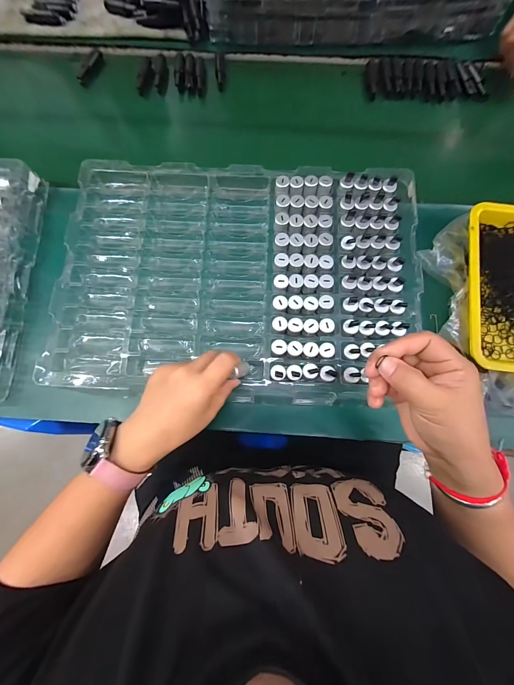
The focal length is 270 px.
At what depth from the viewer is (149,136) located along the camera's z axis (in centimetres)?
50.4

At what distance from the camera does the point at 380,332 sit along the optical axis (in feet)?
1.118

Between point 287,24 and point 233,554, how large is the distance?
2.442ft

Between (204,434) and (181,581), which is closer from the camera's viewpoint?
(181,581)

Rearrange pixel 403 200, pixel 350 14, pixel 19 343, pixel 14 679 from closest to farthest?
1. pixel 14 679
2. pixel 19 343
3. pixel 403 200
4. pixel 350 14

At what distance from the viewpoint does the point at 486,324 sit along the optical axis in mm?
347

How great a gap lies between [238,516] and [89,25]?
81.6cm

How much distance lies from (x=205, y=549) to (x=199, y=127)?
635 millimetres

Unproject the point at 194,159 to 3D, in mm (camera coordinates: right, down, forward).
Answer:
(-124, -366, 536)

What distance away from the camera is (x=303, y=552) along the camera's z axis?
195 millimetres

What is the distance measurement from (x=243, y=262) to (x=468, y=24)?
57.0 centimetres

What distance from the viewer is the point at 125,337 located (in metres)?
0.344

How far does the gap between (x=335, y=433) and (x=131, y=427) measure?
25.3 centimetres

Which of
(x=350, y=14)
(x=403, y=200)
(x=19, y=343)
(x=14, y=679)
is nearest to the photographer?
(x=14, y=679)

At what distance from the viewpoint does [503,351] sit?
34.3 cm

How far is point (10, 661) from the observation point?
0.165 m

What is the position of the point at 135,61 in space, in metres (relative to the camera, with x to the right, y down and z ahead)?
(-0.215, -0.496, 0.474)

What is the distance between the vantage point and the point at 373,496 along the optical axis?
0.227 metres

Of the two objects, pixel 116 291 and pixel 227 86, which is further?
pixel 227 86

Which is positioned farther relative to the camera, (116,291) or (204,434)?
(204,434)

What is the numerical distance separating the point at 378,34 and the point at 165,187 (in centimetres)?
48.1

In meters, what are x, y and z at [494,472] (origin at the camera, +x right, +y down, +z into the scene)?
(0.192, 0.105, 0.217)

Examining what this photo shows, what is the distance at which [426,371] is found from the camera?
224mm
